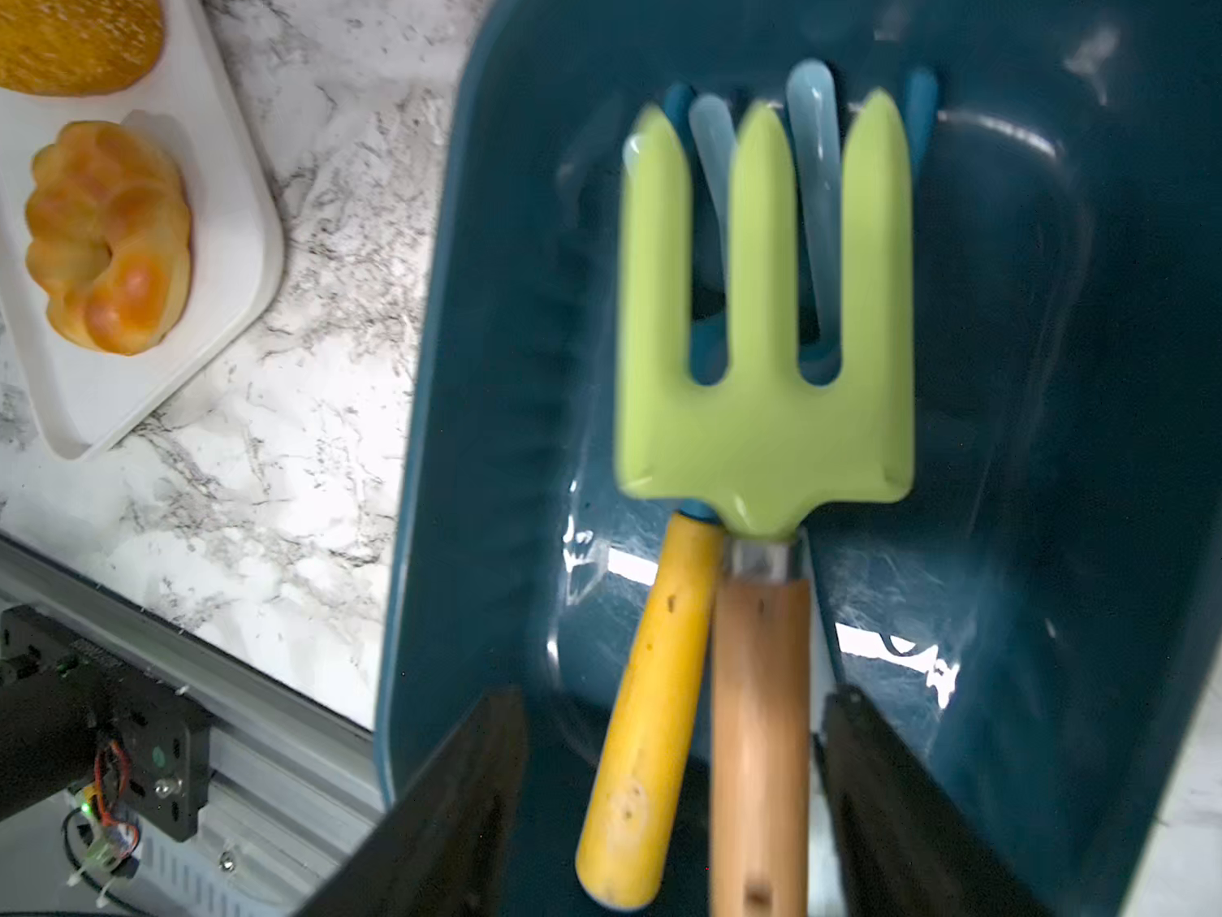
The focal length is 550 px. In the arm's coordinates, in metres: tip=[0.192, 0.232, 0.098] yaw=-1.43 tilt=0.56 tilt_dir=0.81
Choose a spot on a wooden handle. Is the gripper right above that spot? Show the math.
Wooden handle: at (764, 614)
Going straight down, the gripper lands at: (731, 639)
Offset right in the image ≈ 0.008 m
Offset up in the image ≈ 0.006 m
Image right, in the arm's axes = (cos(yaw), sin(yaw)) = (cos(-1.43), sin(-1.43)) = (0.140, -0.990)
Image up, in the arm's axes = (-sin(yaw), cos(yaw)) = (0.990, 0.140)
Move = offset right * image right + offset up * image up = 0.008 * (0.140, -0.990) + 0.006 * (0.990, 0.140) = (0.007, -0.007) m
New position = tip + move = (0.192, 0.232) + (0.007, -0.007) = (0.199, 0.225) m
Length of the move = sqrt(0.007^2 + (-0.007)^2) = 0.010 m
Lined up (within 0.02 m)? 0.010 < 0.02, so yes
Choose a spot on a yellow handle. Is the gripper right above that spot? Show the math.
Yellow handle: at (628, 824)
Going straight down, the gripper lands at: (731, 639)
Offset right in the image ≈ -0.026 m
Offset up in the image ≈ -0.050 m
Image right, in the arm's axes = (cos(yaw), sin(yaw)) = (cos(-1.43), sin(-1.43)) = (0.140, -0.990)
Image up, in the arm's axes = (-sin(yaw), cos(yaw)) = (0.990, 0.140)
Move = offset right * image right + offset up * image up = -0.026 * (0.140, -0.990) + (-0.050) * (0.990, 0.140) = (-0.053, 0.019) m
New position = tip + move = (0.192, 0.232) + (-0.053, 0.019) = (0.139, 0.251) m
Length of the move = sqrt((-0.053)^2 + 0.019^2) = 0.056 m
Lined up (within 0.02 m)? 0.056 >= 0.02, so no
